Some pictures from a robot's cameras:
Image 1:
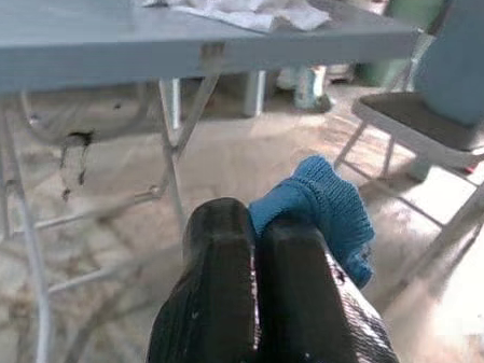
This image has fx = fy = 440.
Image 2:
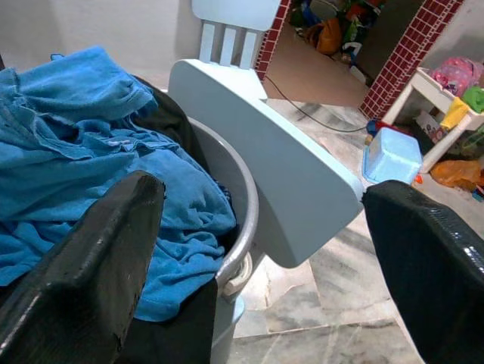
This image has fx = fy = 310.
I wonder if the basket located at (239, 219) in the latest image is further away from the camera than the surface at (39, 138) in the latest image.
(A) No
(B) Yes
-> (B)
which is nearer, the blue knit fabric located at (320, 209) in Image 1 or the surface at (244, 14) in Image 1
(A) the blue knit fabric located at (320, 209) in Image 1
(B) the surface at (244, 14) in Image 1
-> (A)
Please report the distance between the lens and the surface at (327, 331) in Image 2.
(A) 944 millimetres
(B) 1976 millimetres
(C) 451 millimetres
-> (A)
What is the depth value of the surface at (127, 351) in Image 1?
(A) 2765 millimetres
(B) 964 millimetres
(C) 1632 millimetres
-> (B)
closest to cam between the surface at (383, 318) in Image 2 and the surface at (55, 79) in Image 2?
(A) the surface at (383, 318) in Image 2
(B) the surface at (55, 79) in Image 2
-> (B)
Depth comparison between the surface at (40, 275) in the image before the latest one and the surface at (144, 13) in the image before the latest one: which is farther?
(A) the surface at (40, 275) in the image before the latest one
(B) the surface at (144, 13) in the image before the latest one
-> (A)
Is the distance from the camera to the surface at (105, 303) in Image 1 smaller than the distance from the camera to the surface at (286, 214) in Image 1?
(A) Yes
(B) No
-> (B)
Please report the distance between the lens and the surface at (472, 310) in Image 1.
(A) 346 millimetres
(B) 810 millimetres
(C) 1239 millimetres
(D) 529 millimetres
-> (C)
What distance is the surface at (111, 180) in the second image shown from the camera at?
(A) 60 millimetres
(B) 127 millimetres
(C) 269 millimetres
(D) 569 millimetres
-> (C)
